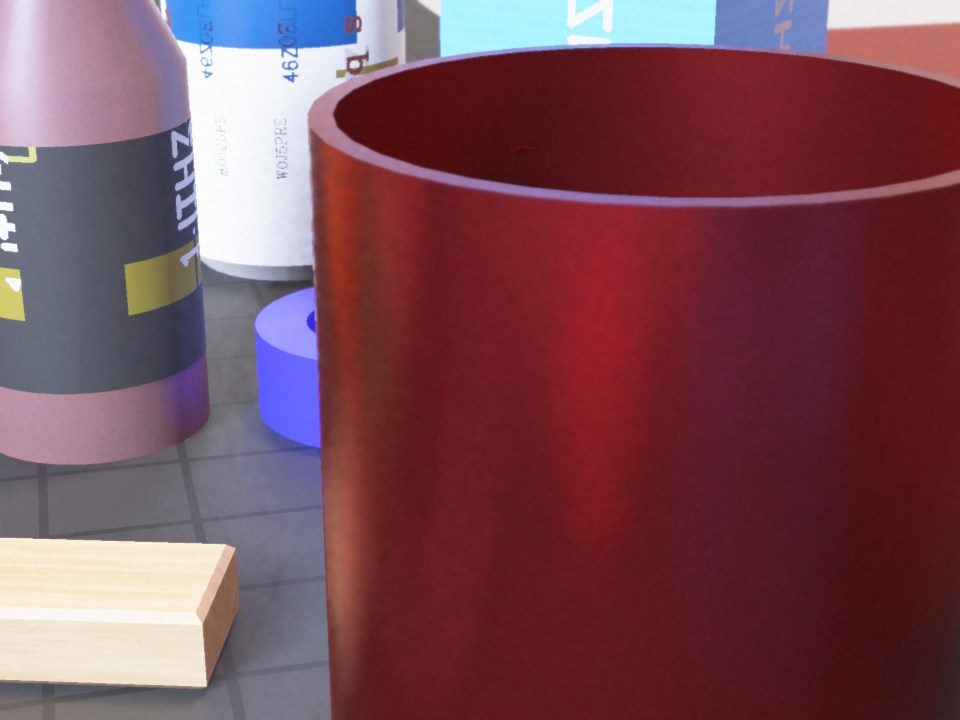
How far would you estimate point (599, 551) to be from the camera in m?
0.17

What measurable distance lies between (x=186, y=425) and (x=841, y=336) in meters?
0.20

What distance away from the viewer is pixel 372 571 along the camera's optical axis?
0.19m

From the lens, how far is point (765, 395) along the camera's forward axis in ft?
0.55

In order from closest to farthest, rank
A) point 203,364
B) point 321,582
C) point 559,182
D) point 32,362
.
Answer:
1. point 559,182
2. point 321,582
3. point 32,362
4. point 203,364

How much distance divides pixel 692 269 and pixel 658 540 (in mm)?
30

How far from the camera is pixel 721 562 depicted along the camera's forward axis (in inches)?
6.81

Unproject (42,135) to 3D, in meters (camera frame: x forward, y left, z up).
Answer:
(0.300, 0.080, 0.041)

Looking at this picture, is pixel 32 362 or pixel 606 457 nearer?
pixel 606 457

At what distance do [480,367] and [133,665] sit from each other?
101 mm

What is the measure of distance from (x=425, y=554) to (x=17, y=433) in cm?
16.3

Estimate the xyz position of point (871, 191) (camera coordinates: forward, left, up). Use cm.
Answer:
(16.4, -3.9, 1.7)

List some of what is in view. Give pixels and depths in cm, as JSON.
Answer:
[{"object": "mug", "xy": [639, 385], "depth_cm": 16.6}]

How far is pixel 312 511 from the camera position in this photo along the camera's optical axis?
0.30 meters

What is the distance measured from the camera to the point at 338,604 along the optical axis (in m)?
0.21

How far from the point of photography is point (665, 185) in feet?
0.80

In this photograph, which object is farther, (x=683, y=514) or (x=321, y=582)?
(x=321, y=582)

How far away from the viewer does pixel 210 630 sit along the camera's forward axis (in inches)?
9.80
